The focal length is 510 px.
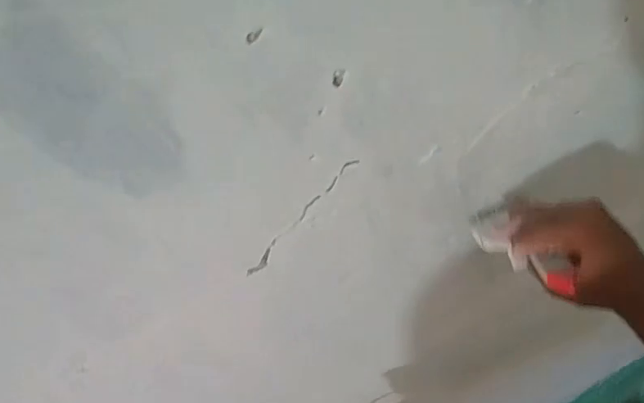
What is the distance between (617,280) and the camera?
0.330m

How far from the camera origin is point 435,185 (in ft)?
1.434

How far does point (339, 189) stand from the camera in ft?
1.343

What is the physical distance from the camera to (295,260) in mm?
453

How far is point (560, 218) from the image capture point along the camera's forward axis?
36.4 cm

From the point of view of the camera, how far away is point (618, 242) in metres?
0.340

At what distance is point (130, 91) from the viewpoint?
0.978 ft

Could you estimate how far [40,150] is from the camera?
29.7 centimetres

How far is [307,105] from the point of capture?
34.8 centimetres
